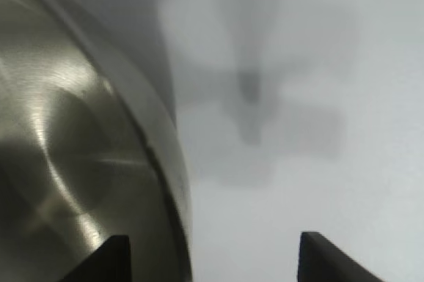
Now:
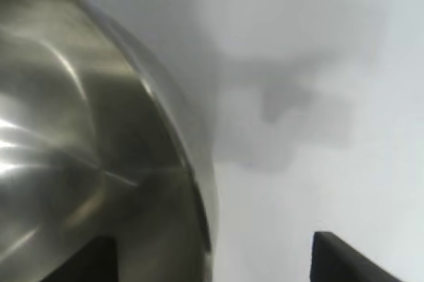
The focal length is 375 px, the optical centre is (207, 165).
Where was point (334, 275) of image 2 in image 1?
on the gripper
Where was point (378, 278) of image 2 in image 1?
on the gripper
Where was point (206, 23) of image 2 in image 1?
out of view
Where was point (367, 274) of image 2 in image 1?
on the gripper
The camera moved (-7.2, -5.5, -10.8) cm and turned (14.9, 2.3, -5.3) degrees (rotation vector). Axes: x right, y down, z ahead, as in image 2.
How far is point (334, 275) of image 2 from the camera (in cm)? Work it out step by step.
In image 1: it moves with the camera, so can't triangulate
Depth by eye ~ 10.3 cm
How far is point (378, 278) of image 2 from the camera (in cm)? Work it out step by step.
In image 1: it moves with the camera, so can't triangulate
Depth by eye ~ 8.9 cm
